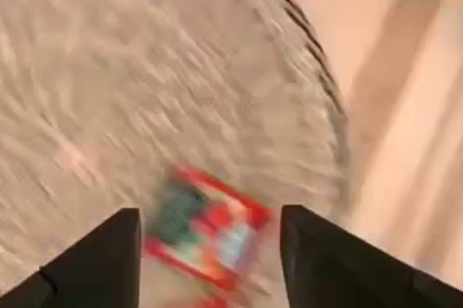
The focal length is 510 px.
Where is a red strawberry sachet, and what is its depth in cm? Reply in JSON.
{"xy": [204, 232], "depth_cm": 34.8}
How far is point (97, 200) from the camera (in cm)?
33.9
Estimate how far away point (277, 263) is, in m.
0.358
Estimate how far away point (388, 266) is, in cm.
7.5
